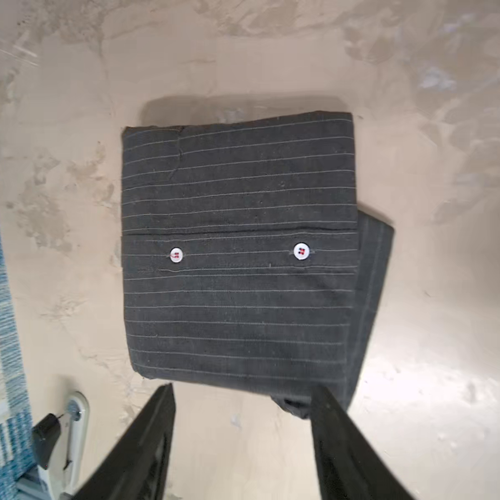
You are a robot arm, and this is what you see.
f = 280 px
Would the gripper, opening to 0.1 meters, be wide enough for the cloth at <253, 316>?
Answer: no
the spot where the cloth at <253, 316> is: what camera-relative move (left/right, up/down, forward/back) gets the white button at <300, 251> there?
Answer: 0.036 meters to the left; 0.050 meters down; 0.010 meters forward
